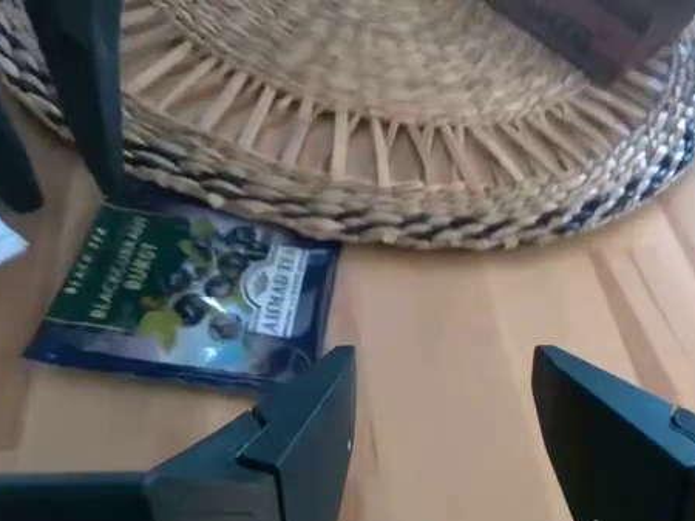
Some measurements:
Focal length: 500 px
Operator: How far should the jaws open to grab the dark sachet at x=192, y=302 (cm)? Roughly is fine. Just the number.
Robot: 7
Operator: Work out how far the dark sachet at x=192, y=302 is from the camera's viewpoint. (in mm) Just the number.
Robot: 145
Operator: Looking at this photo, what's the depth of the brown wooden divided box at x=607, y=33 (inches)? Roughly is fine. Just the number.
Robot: 9
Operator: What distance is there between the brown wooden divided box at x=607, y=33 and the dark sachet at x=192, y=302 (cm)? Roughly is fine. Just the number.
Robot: 21
